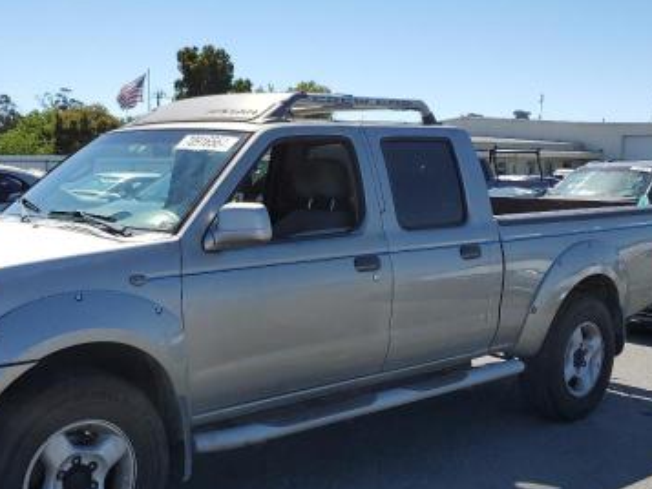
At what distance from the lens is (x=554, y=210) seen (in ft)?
23.2

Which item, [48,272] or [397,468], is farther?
[397,468]

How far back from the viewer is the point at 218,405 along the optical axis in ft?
14.4

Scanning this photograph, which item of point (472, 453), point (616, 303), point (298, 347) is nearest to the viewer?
point (298, 347)

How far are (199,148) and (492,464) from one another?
2.51 m

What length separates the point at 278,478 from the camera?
518 centimetres

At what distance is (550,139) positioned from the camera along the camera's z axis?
7508 cm

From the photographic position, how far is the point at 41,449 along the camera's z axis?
11.9ft

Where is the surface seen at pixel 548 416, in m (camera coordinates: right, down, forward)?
(1.46, 1.14, 6.44)

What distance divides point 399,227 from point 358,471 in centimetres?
139

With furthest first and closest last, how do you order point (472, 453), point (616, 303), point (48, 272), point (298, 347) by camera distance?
point (616, 303) → point (472, 453) → point (298, 347) → point (48, 272)

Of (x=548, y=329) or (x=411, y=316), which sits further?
(x=548, y=329)

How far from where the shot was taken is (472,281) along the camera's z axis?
5.61m

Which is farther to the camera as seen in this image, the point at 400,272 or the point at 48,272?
the point at 400,272

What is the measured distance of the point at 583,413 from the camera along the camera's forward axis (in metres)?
6.59

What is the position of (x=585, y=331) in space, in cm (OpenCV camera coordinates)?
(173, 58, 658)

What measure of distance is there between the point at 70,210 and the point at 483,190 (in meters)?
2.53

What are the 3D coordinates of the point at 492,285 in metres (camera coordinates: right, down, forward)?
(0.97, 0.24, 5.76)

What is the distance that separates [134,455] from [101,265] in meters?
0.81

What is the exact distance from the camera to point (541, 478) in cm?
538

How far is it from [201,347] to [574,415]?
3.23m

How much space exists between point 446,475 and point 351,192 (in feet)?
5.49

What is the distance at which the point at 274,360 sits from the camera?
179 inches
